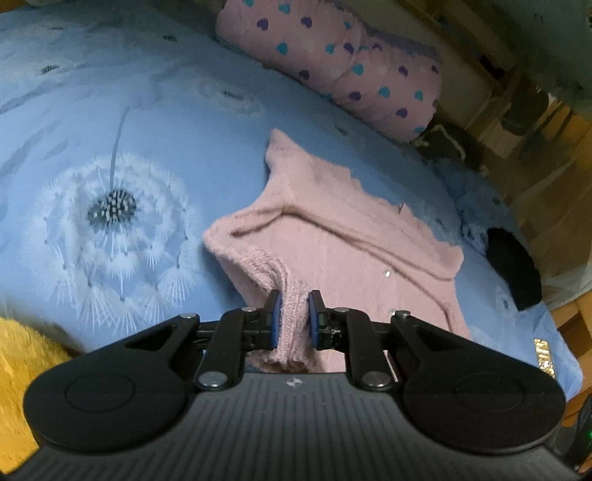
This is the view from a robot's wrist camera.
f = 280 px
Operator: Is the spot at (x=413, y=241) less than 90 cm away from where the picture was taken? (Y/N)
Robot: Y.
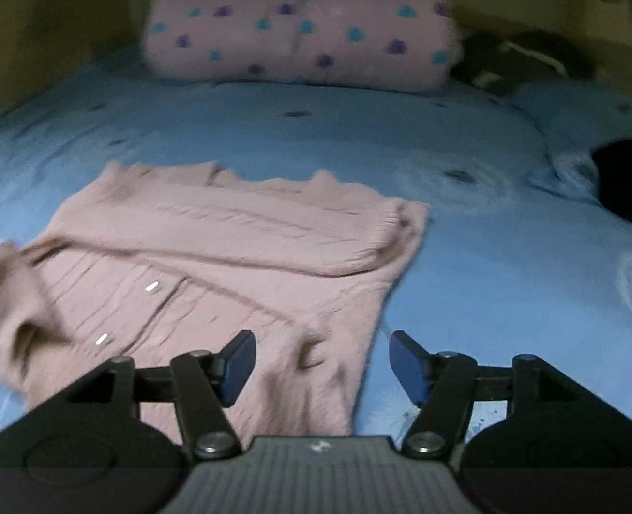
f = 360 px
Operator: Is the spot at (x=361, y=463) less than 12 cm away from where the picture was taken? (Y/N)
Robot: Y.
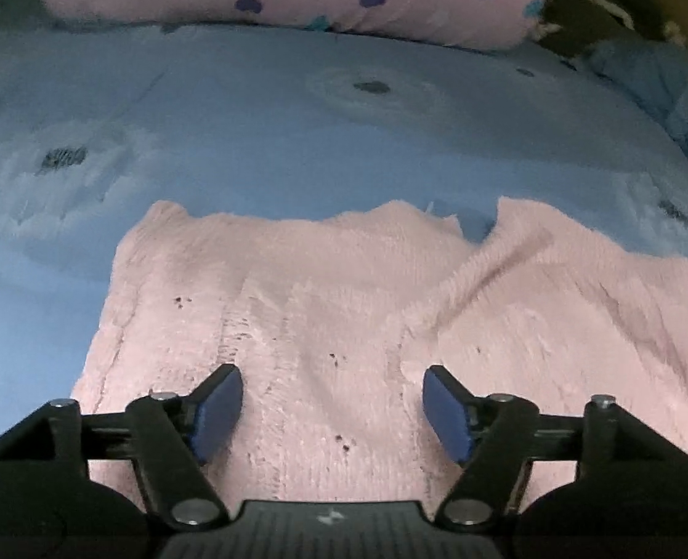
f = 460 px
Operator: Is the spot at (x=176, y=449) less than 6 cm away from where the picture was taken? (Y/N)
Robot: N.
